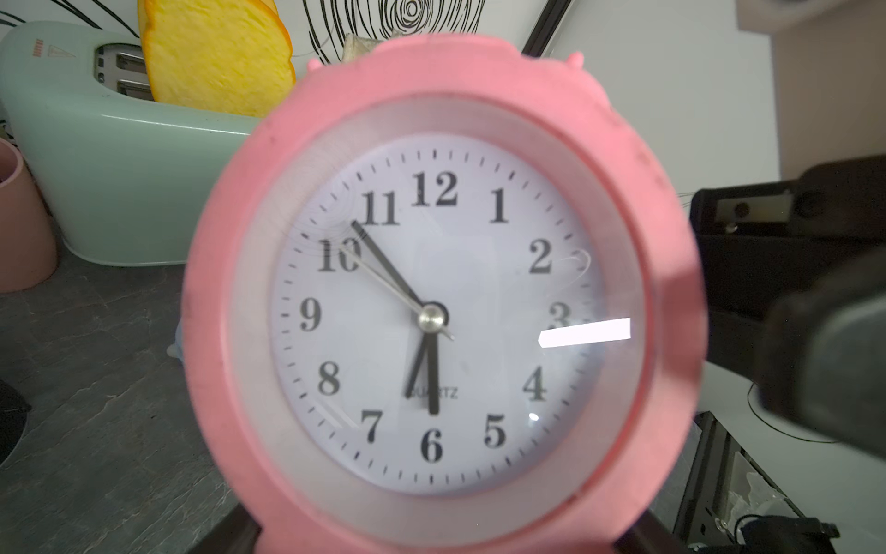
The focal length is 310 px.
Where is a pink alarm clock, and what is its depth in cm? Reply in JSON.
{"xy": [444, 314], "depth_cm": 7.0}
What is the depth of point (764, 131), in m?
0.465
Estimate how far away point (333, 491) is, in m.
0.062
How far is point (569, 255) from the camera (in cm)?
6.7
